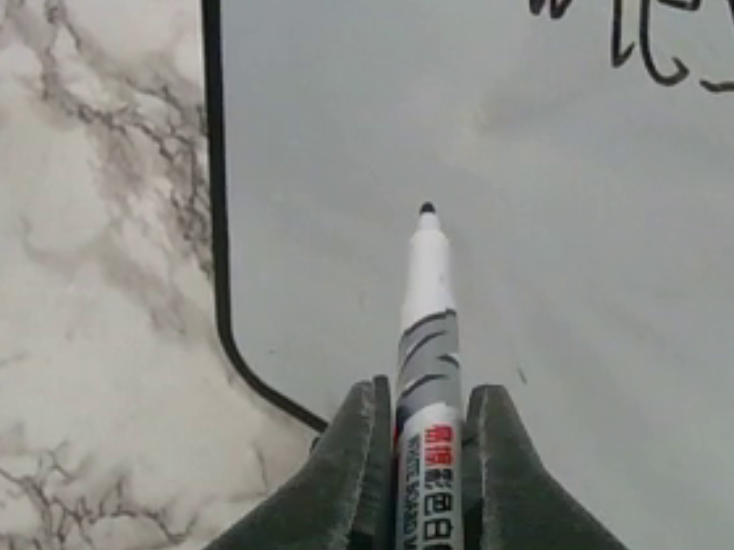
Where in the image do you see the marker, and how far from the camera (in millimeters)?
[428,336], 158 millimeters

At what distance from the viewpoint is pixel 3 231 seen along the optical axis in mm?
388

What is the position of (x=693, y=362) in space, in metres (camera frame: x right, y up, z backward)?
(0.067, -0.018, -0.205)

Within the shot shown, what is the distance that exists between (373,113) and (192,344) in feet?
0.475

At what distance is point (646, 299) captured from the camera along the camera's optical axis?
0.205 meters

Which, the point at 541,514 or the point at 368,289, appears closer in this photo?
the point at 541,514

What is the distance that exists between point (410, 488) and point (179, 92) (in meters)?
0.314

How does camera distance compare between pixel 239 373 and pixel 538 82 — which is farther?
pixel 239 373

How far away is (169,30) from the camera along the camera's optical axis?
1.395 ft

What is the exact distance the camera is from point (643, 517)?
236 mm

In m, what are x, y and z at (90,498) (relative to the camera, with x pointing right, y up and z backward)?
(-0.085, -0.069, -0.328)

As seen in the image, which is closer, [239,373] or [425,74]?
[425,74]

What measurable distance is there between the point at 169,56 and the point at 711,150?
28.3 cm

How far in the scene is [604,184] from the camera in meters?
0.199

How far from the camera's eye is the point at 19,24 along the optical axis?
1.452 ft

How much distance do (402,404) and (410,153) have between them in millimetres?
99

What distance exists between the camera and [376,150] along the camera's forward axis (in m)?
0.235

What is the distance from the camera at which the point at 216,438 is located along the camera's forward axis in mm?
330
